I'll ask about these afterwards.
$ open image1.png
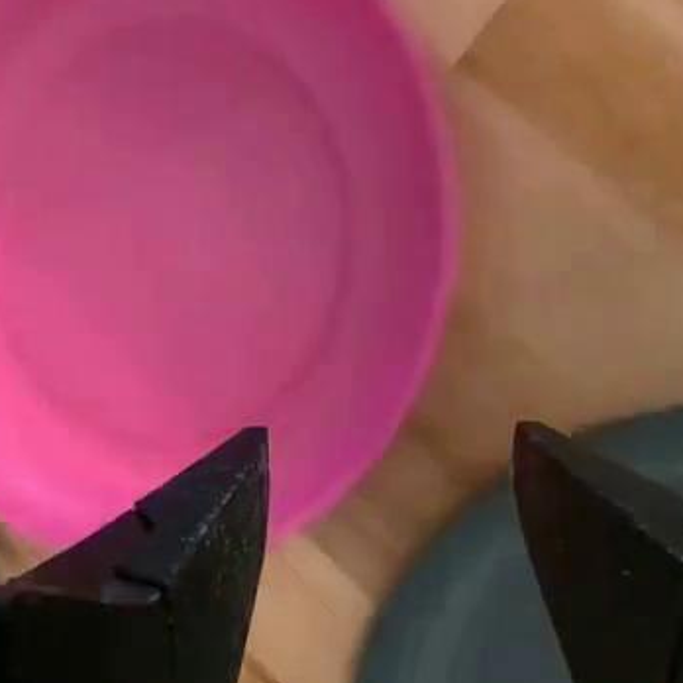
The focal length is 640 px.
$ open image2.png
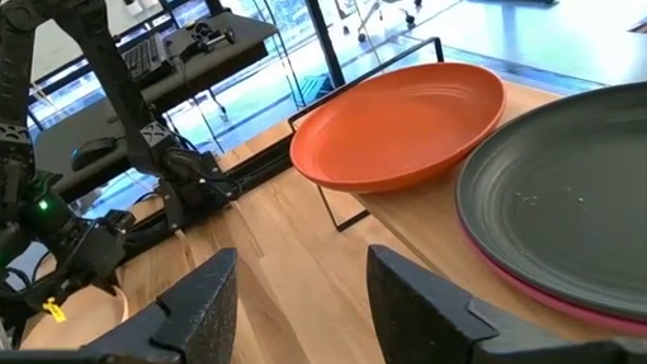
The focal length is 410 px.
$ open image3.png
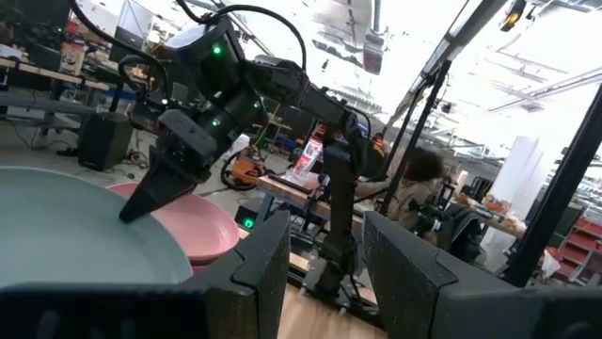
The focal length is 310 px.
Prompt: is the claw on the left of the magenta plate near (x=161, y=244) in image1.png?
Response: no

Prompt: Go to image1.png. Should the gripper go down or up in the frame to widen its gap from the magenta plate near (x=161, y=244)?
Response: down

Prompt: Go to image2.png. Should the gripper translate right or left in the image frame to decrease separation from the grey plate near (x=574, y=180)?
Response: right

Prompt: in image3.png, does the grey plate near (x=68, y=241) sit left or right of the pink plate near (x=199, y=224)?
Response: left

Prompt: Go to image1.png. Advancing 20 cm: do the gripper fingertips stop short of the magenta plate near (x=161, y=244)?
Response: no

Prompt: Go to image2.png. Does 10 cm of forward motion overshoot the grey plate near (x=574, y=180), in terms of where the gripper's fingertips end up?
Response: no

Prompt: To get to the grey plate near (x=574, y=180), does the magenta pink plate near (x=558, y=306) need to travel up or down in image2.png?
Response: up

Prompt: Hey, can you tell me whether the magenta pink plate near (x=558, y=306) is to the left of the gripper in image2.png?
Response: no

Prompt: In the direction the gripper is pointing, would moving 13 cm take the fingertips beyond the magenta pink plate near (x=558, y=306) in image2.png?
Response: yes

